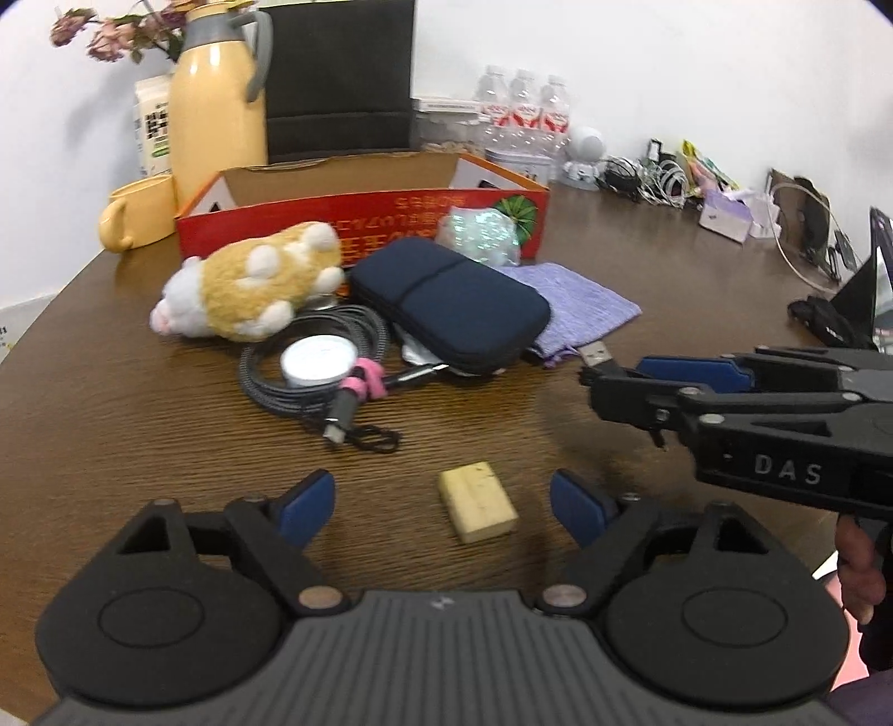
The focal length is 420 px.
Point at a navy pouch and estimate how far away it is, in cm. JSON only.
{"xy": [452, 305], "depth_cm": 23.3}
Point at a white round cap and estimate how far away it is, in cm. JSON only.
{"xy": [318, 363], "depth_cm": 21.6}
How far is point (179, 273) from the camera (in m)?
0.230
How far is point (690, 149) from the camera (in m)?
0.758
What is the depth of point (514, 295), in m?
0.235
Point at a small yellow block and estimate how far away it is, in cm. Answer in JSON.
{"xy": [478, 509], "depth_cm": 15.6}
